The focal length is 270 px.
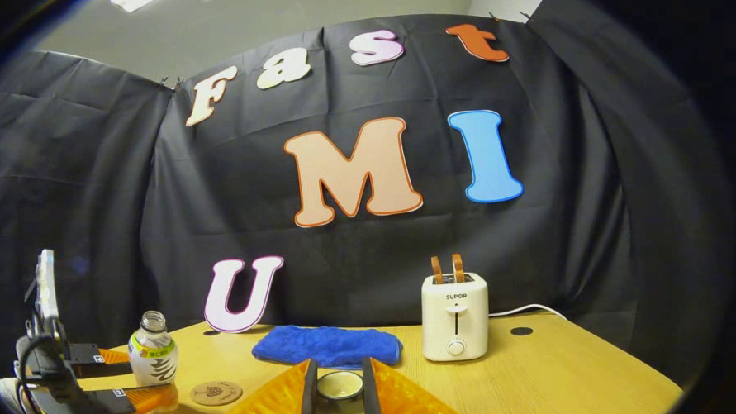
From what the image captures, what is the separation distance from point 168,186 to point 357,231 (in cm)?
88.9

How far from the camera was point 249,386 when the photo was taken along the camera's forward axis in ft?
1.126

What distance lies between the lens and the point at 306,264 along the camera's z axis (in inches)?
30.00

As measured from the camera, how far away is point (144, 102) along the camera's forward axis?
3.202 ft

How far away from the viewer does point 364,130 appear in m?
0.798

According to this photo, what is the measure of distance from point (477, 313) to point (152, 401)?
541mm

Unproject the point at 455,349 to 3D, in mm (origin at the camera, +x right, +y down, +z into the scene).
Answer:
(168, 284, 396)

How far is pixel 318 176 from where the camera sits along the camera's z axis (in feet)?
2.605

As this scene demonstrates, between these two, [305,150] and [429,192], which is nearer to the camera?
[429,192]

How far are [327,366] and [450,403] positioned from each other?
0.269m

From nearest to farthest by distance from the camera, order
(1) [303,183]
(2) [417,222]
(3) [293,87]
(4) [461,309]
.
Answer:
(4) [461,309]
(2) [417,222]
(1) [303,183]
(3) [293,87]

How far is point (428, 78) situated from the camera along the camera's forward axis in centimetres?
80.4

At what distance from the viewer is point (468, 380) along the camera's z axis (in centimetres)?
33.3

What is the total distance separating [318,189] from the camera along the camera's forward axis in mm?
787

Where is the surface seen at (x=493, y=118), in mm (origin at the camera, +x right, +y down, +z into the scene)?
(394, -326, 729)

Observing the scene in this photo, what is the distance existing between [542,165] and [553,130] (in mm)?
162

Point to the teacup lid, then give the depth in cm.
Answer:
(339, 386), 10.8 cm

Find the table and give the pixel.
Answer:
(555, 388)

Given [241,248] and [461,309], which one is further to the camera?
[241,248]
